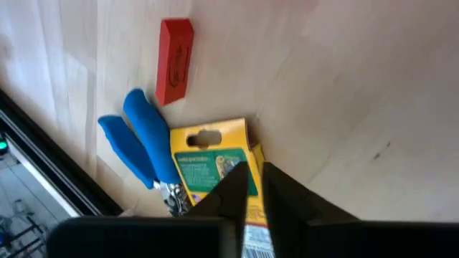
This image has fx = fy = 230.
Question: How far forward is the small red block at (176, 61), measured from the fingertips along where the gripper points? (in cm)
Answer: Still 4.0 centimeters.

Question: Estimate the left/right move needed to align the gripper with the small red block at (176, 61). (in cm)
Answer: 4.2 centimeters to the left.

